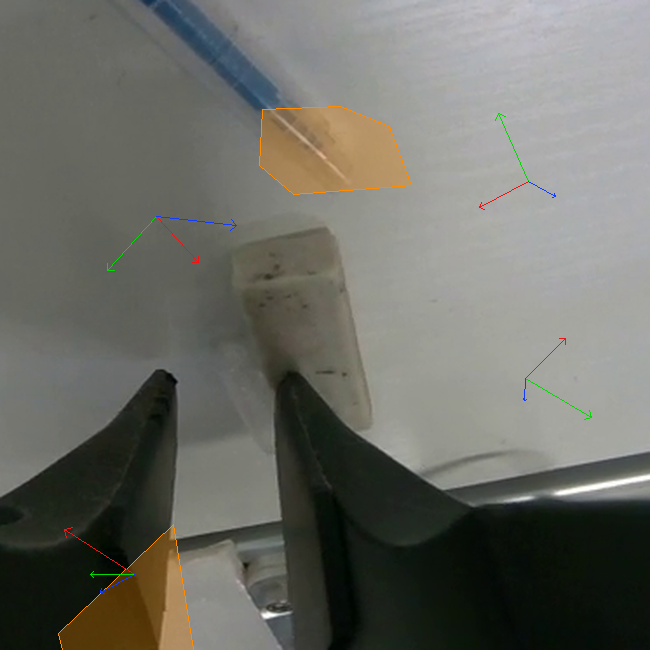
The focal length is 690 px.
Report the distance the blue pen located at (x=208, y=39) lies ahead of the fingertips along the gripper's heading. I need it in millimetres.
12 mm.
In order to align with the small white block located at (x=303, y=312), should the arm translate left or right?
Right.
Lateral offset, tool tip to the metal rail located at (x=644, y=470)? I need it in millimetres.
119 mm right.
